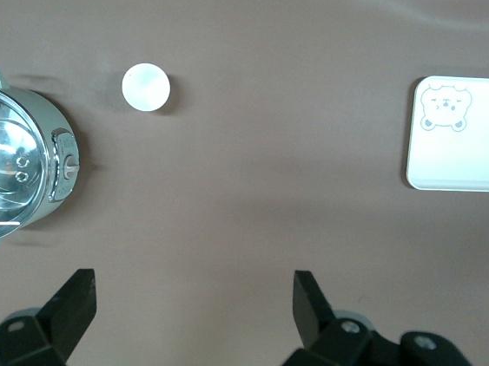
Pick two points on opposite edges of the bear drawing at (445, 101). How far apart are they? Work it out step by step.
Physical span ≈ 7.7 cm
Endpoints: (445, 125), (446, 85)
Span in the image = sqrt((446 - 445)^2 + (125 - 85)^2) = 40 px
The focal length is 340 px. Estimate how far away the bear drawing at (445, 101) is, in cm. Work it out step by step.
Distance = focal length * physical span / span in the image = 340 * 7.7 / 40 = 65.5 cm
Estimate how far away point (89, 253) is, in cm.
65.5
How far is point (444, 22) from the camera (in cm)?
63.6
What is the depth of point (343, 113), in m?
0.647
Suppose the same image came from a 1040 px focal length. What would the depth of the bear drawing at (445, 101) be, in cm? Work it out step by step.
Distance = focal length * physical span / span in the image = 1040 * 7.7 / 40 = 200.2 cm
